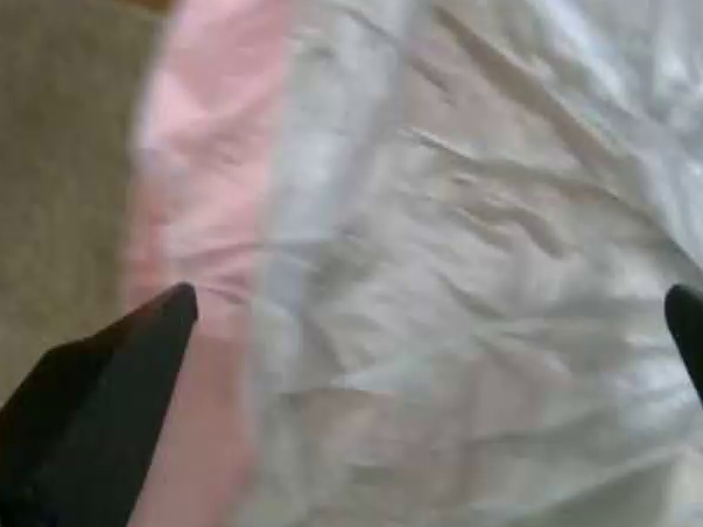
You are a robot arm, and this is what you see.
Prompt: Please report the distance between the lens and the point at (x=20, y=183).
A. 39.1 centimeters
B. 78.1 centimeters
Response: A

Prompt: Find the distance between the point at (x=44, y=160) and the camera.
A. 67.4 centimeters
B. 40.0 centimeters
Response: B

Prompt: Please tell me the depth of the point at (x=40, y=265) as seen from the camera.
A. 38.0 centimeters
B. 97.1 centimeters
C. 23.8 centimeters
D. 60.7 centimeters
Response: A

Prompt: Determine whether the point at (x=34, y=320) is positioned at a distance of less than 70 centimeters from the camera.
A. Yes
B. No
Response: A

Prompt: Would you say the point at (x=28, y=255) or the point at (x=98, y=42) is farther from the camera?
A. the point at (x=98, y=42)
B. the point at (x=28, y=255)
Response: A

